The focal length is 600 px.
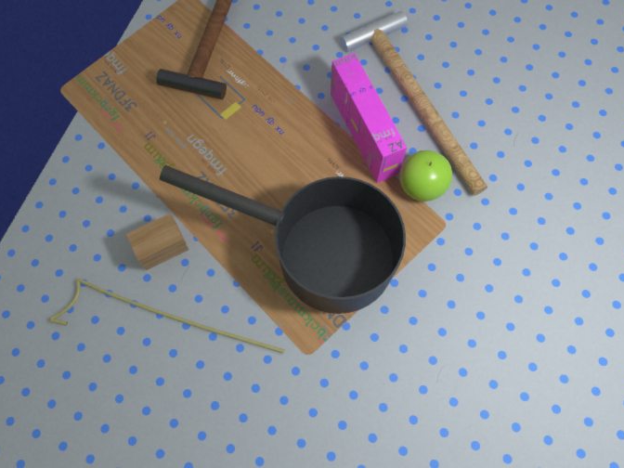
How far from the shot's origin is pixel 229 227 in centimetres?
89.5

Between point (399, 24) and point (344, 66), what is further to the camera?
point (399, 24)

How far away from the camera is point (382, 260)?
0.874 metres

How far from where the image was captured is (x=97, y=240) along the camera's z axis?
889 mm

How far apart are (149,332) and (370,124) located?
1.405 ft

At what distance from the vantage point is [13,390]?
0.814 m

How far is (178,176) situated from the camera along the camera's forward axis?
790 millimetres

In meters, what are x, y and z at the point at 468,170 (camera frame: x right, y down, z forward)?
(0.229, -0.093, 0.898)

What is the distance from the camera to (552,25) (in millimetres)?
1015

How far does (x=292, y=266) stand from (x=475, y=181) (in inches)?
11.58

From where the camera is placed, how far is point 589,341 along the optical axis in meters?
0.840

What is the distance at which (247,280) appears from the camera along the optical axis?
2.845ft

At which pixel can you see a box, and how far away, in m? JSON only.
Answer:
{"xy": [367, 118], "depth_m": 0.857}

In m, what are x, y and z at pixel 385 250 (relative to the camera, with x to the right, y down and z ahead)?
(0.106, 0.023, 0.879)

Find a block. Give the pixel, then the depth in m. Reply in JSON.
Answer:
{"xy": [157, 241], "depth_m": 0.840}

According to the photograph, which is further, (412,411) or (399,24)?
(399,24)

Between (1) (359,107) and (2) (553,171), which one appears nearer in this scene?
(1) (359,107)

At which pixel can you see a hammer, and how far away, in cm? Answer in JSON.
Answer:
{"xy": [415, 93], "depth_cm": 94.4}

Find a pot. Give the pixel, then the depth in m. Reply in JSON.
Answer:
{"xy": [324, 237], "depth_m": 0.886}

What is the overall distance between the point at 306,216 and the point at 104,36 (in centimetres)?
129.7

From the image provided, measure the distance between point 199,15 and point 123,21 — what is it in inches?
38.71
